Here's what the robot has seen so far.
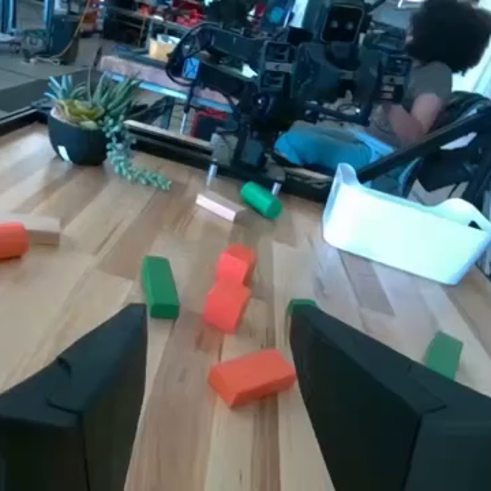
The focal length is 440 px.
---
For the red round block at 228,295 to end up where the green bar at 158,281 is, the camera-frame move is 2.3 inches left, 0.4 inches up and 0.8 inches forward.
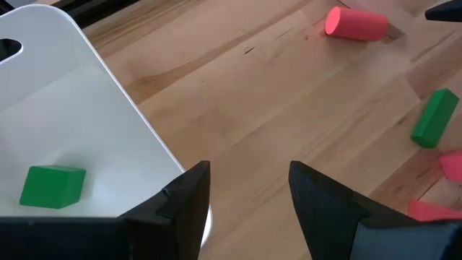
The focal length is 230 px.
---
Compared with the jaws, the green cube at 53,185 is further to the left in the image.
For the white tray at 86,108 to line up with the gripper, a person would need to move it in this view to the right.
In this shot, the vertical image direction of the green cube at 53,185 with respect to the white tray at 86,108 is down.
